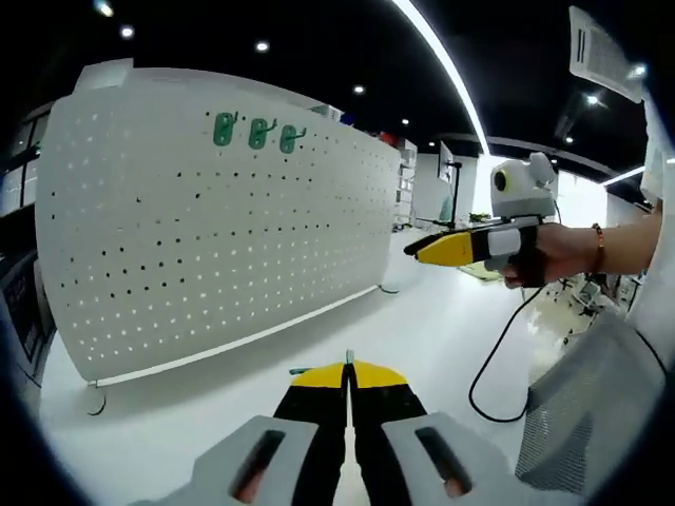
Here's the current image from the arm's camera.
### how far away is the spot at (357,317) from the camera in this shot
Measure in meters.
I'd say 0.448 meters.

### Please tell me the depth of the spot at (266,408) as seen from the camera. Measure in meters.
0.211 meters, roughly.

### Tell me the distance from the viewpoint to the spot at (213,175). Measure in meters.
That's 0.228 meters.

### Say whether the spot at (399,271) is located less than 0.4 meters from the camera that shot this. (yes/no)
No

### What's the z-distance of the spot at (370,307) from the camera? Measure in meters.
About 0.496 meters from the camera.

### Is the distance from the camera to the spot at (330,384) smaller than the distance from the camera to the spot at (487,414)? (yes/no)
Yes

### dist the spot at (370,307) to the spot at (487,414)? Measure in meters.
Looks like 0.343 meters.

